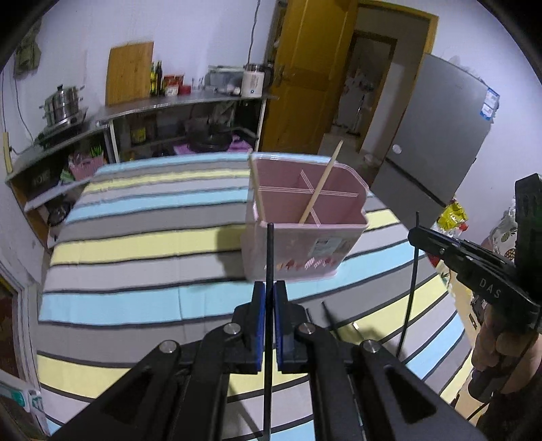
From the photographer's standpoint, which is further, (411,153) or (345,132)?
(345,132)

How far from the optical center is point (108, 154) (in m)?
0.819

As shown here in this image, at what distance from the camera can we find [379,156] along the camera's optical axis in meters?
2.590

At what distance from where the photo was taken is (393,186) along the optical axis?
42.96 inches

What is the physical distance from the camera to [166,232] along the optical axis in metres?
0.306

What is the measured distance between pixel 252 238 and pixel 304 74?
1.707 meters

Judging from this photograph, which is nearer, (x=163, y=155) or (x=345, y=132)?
(x=163, y=155)

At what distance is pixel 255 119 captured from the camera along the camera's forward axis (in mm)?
1423

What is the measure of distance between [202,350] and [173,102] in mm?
1248

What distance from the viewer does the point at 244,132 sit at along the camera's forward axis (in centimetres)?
151.9

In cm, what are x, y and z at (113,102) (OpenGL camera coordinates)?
(-101.6, 85.5, -88.0)

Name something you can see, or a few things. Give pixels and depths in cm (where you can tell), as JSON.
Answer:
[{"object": "steel counter", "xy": [175, 101], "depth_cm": 91.7}, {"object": "grey fridge", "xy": [439, 136]}, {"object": "black chopstick", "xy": [270, 244]}, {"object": "pink divided basket", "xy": [304, 237], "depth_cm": 22.7}, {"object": "yellow door", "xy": [311, 67], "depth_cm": 129.1}, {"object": "striped table", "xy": [136, 257], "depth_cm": 26.3}]

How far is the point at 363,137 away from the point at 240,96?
234.0 cm

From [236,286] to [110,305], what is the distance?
0.181 meters

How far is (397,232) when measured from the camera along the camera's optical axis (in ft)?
1.324

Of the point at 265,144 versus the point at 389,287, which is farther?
the point at 265,144

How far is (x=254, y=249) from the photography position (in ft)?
0.794

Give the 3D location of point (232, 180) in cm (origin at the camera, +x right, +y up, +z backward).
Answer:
(-7.7, 11.3, -43.7)
